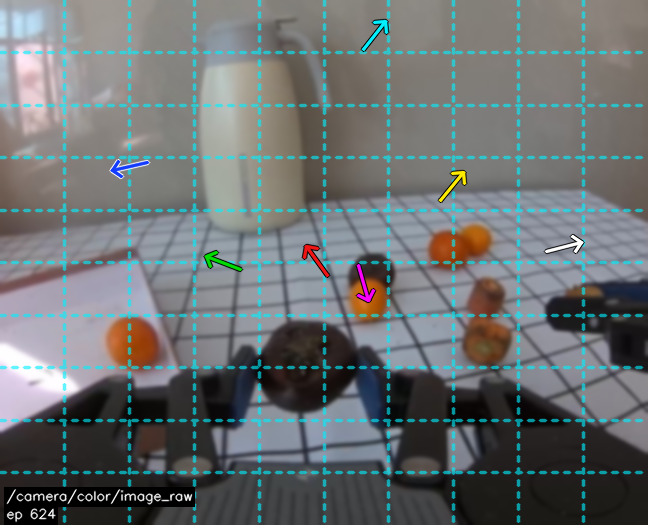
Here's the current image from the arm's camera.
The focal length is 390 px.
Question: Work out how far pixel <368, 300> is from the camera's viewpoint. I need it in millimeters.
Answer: Pixel <368, 300> has a depth from the camera of 309 mm.

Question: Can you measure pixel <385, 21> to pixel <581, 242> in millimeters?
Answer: Going straight from pixel <385, 21> to pixel <581, 242> covers 435 mm.

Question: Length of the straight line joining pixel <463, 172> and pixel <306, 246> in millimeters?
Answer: The distance separating pixel <463, 172> and pixel <306, 246> is roughly 348 mm.

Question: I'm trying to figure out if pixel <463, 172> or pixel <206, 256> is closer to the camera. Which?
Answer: Measured from the camera, the closer of pixel <463, 172> and pixel <206, 256> is pixel <206, 256>.

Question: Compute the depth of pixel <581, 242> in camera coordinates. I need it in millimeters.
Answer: Pixel <581, 242> lies at roughly 443 mm from the camera.

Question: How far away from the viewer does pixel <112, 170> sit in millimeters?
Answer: In camera coordinates, pixel <112, 170> has a depth of 555 mm.

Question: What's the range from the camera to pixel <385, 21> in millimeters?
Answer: From the lens, pixel <385, 21> is about 514 mm away.

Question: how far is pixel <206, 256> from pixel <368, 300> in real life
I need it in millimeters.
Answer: Between pixel <368, 300> and pixel <206, 256>, the distance is 222 mm.

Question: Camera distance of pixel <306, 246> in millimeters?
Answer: Pixel <306, 246> has a depth from the camera of 458 mm.

